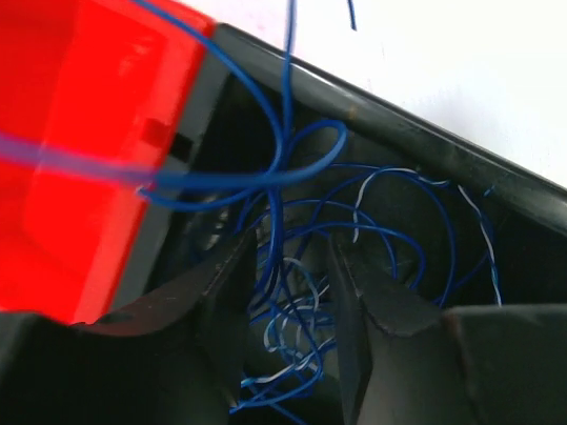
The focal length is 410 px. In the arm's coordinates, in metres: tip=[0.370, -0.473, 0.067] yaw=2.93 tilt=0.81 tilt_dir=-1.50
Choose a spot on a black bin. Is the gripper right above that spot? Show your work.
Black bin: pixel (557, 219)
Going straight down, the gripper lands at: (316, 220)
Gap right in the picture ≈ 0.077 m
Gap up in the picture ≈ 0.017 m
Picture right, in the arm's axes = (cos(yaw), sin(yaw)) = (cos(2.93), sin(2.93)) = (-0.978, 0.210)
Picture up, in the arm's axes = (-sin(yaw), cos(yaw)) = (-0.210, -0.978)
Move = gap right · picture right + gap up · picture up = 0.077 · (-0.978, 0.210) + 0.017 · (-0.210, -0.978) = (-0.079, 0.000) m
New position = tip + move = (0.370, -0.473) + (-0.079, 0.000) = (0.291, -0.473) m
Length of the move = √((-0.079)² + 0.000²) = 0.079 m
Lined up (within 0.02 m)? 0.079 ≥ 0.02, so no
